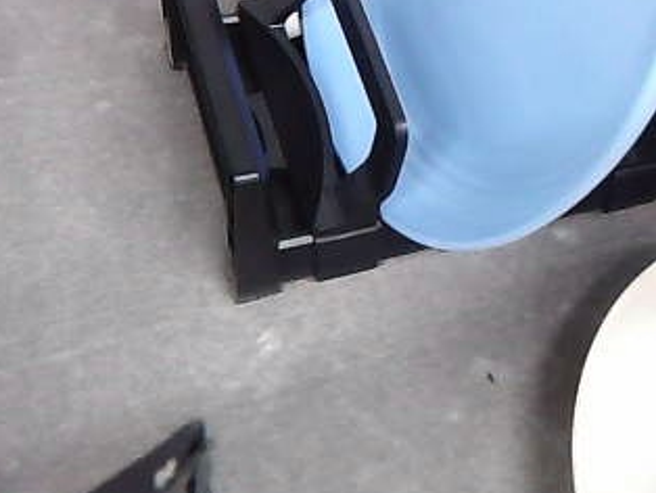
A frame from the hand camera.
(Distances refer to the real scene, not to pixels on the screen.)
Work out how far the point at column 132, row 301 is from the point at column 425, row 239.

~106 mm.

Measure the point at column 40, row 312 to the point at column 354, row 103, straight line.

~134 mm.

depth of the point at column 132, row 301

~347 mm.

the point at column 441, row 84 further than 200 mm from cam
(Y/N)

Y.

